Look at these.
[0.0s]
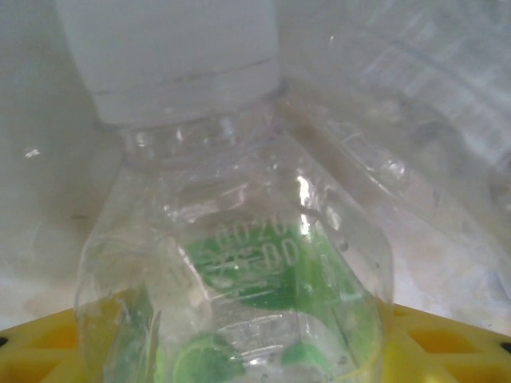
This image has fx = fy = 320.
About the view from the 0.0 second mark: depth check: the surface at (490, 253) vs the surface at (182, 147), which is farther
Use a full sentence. Of the two, the surface at (490, 253) and the surface at (182, 147), the farther is the surface at (490, 253).
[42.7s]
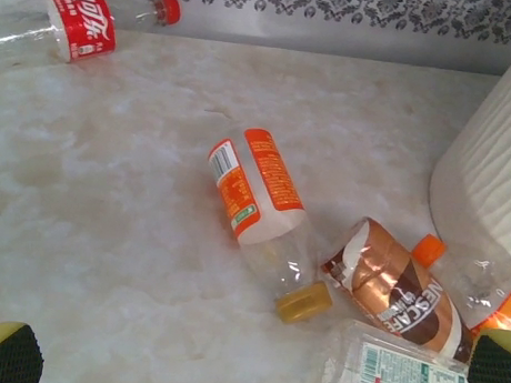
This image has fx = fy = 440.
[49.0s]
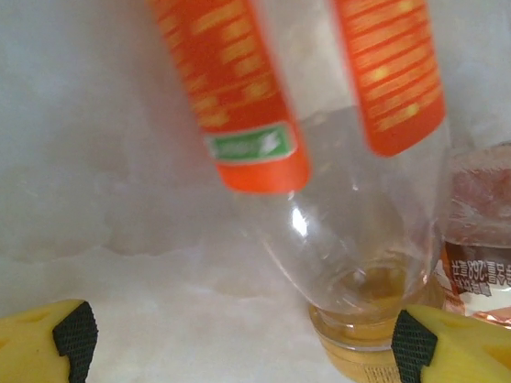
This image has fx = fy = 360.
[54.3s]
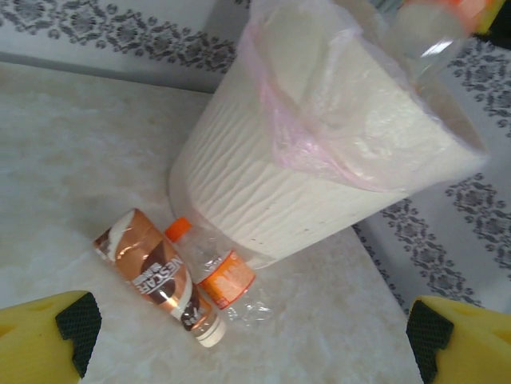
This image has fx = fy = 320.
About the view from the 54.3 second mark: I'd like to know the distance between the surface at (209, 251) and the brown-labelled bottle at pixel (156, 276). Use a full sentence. The surface at (209, 251) and the brown-labelled bottle at pixel (156, 276) are 8.4 centimeters apart.
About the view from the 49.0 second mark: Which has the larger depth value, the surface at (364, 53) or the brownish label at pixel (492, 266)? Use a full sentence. Between the surface at (364, 53) and the brownish label at pixel (492, 266), the one lying at greater depth is the brownish label at pixel (492, 266).
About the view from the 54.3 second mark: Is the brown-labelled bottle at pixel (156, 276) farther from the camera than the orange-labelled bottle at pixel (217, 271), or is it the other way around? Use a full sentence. Looking at the brown-labelled bottle at pixel (156, 276) and the orange-labelled bottle at pixel (217, 271), the one further back is the orange-labelled bottle.
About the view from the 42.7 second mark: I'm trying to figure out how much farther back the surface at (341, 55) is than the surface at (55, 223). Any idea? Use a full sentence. The difference in camera distance, the surface at (341, 55) minus the surface at (55, 223), is 20.0 centimeters.
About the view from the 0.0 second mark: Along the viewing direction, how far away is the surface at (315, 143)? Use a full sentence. As far as I can tell, the surface at (315, 143) is 9.5 centimeters from the camera.
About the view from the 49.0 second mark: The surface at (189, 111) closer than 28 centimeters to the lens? yes
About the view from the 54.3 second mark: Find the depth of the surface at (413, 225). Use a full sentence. Along the camera's viewing axis, the surface at (413, 225) is 65.9 centimeters out.
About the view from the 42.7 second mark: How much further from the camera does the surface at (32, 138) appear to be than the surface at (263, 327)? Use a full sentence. Subtracting the depth of the surface at (263, 327) from that of the surface at (32, 138) gives 5.1 centimeters.
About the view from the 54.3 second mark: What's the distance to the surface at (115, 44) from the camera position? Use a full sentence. The surface at (115, 44) has a depth from the camera of 46.2 centimeters.
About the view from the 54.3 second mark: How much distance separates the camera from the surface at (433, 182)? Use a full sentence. The estimated depth of the surface at (433, 182) from the camera is 27.3 centimeters.
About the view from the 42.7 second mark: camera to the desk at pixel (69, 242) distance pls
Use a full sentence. Measured from the camera, the desk at pixel (69, 242) is 33.5 centimeters away.
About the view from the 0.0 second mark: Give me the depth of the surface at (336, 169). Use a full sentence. In camera coordinates, the surface at (336, 169) has a depth of 10.0 centimeters.
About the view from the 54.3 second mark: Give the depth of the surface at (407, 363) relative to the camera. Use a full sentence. Relative to the camera, the surface at (407, 363) sits at a depth of 53.7 centimeters.
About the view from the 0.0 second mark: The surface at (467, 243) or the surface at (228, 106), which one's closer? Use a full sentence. Of the surface at (228, 106) and the surface at (467, 243), the shallower in depth is the surface at (228, 106).
